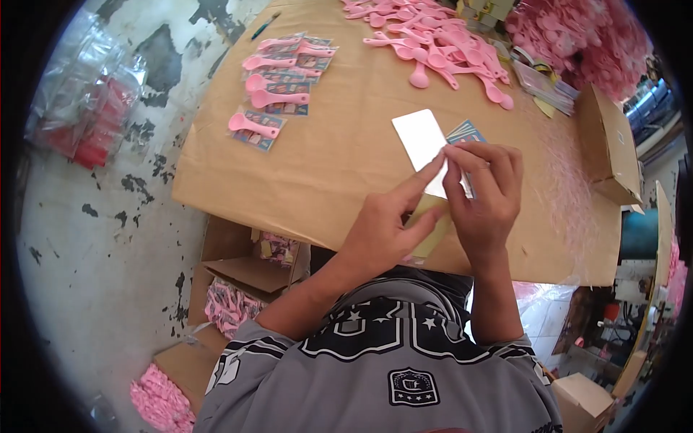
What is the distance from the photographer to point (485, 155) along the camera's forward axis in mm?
185

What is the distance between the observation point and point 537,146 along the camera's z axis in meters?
0.310

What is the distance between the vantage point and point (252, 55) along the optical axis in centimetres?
36.4

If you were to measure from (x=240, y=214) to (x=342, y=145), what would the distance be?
208 millimetres

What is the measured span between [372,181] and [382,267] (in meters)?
0.148

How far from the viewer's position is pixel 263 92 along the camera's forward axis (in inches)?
13.22

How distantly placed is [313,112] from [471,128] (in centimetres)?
27.7

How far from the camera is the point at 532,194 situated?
0.303m

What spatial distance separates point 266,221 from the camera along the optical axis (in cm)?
33.4

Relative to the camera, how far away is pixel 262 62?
0.347m

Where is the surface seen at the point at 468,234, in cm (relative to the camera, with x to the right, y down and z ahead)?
(12.3, 2.6, 21.7)

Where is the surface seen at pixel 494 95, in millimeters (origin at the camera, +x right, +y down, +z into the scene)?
(269, -223, 322)

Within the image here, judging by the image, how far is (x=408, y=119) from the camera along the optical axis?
1.102ft

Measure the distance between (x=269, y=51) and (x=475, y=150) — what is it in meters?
0.451

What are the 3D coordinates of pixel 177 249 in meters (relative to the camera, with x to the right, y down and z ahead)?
(-0.989, 0.215, 0.928)

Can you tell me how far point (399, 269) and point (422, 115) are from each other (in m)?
0.331

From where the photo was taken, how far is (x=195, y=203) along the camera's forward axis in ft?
1.170

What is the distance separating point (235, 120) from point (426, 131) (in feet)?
1.126
